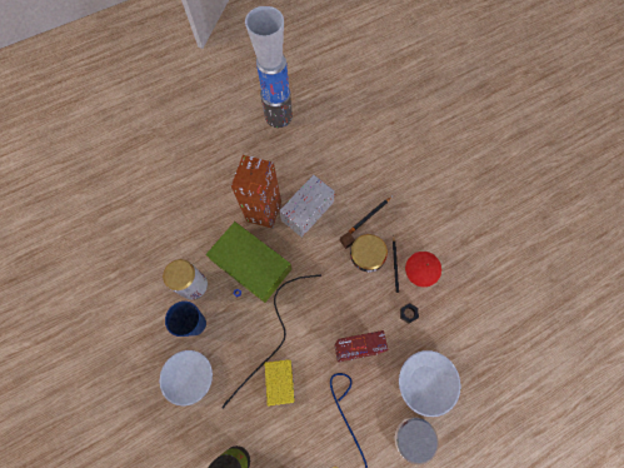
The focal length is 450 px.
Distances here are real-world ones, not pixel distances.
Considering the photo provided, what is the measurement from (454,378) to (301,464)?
14.30 inches

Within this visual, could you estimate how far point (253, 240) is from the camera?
1033mm

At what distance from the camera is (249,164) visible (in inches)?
36.01

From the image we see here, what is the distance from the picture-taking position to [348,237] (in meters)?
1.070

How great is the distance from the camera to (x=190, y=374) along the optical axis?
1.005m

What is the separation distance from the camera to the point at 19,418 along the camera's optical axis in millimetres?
988

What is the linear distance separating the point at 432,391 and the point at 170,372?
1.847 ft

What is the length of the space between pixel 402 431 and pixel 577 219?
0.666 meters

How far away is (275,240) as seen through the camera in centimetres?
109.6

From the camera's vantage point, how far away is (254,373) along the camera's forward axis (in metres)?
1.005

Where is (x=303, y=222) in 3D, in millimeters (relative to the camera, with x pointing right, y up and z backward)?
(-20, 28, -1032)

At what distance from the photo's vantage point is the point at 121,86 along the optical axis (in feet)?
4.032

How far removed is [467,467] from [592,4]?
1.333 meters

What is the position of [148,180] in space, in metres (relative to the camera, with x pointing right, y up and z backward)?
(-0.410, 0.134, -1.146)

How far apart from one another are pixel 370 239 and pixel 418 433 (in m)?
0.417

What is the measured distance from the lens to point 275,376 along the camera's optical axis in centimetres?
98.2

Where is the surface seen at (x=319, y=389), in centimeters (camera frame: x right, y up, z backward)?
(1.7, -33.4, -99.6)
